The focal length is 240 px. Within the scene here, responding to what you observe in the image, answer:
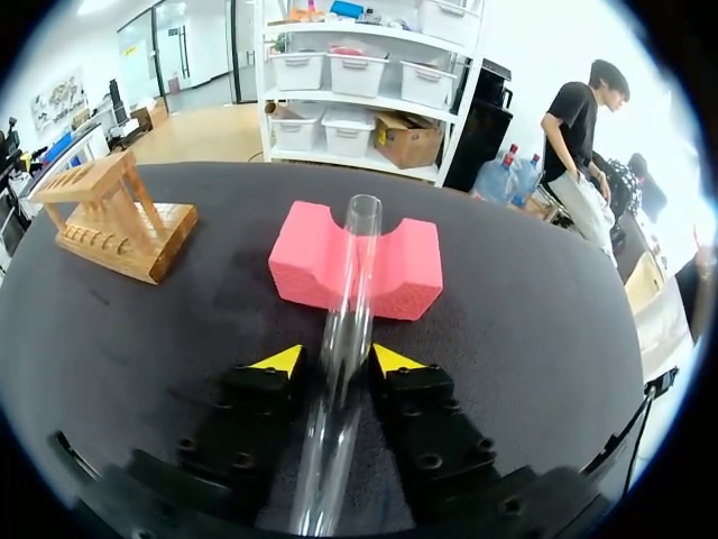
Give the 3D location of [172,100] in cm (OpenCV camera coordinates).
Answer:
(-303.8, -283.9, 260.3)

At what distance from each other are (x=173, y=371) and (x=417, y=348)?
139 millimetres

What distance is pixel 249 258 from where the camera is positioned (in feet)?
0.483

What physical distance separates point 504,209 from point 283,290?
23.8 cm

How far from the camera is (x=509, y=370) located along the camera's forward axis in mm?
112

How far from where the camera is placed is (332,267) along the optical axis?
11.5 centimetres

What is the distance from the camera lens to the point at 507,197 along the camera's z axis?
112.8cm

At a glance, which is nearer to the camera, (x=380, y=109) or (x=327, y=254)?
(x=327, y=254)

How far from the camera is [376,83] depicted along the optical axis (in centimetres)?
93.6

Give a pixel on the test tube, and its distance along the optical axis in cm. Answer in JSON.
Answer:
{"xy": [350, 271], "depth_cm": 11.5}

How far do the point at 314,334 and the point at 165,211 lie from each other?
0.499ft

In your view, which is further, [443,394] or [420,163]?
[420,163]

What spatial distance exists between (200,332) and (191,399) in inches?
1.55

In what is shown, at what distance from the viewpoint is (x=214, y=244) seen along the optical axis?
15.2 cm

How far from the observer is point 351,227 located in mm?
122

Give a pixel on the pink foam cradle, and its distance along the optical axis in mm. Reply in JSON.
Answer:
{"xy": [398, 271], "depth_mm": 106}

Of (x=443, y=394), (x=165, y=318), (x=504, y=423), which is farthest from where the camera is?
(x=165, y=318)

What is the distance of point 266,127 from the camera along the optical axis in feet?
4.039

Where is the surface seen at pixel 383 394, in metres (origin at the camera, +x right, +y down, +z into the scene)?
(0.015, 0.050, 0.079)
